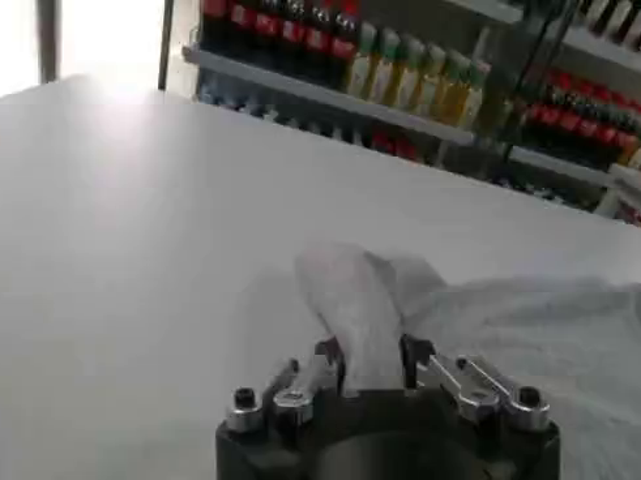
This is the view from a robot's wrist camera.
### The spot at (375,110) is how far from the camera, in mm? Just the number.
1281

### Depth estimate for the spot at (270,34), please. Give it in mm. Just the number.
1214

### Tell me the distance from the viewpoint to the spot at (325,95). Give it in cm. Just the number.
127

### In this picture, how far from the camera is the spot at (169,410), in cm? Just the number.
18

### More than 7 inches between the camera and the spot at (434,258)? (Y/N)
Y

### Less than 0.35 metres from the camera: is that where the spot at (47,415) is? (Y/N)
Y

